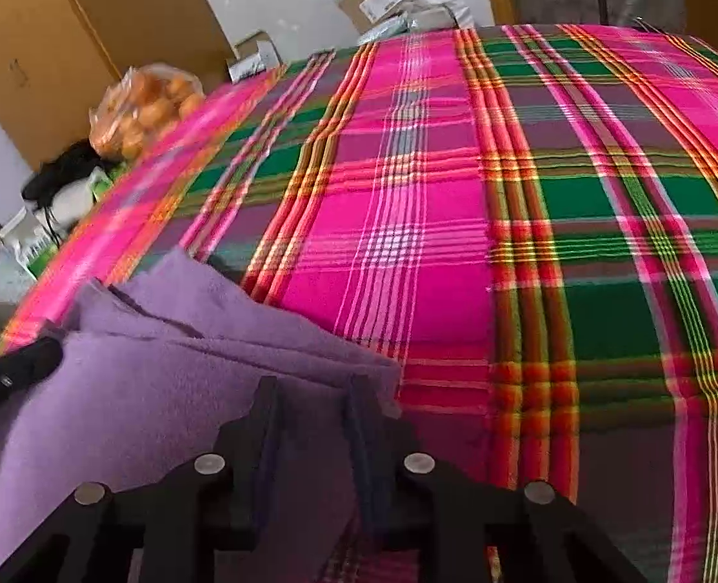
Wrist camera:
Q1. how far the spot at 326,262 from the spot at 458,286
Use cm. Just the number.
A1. 6.8

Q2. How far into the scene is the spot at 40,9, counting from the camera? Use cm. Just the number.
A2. 61.0

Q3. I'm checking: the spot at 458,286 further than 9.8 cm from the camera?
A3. yes

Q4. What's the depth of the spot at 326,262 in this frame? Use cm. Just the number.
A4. 19.6

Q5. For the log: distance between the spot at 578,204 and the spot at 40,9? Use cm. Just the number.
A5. 131.1

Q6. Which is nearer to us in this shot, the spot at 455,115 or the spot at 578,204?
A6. spot at 578,204

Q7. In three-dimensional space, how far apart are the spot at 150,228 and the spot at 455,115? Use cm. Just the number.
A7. 25.6

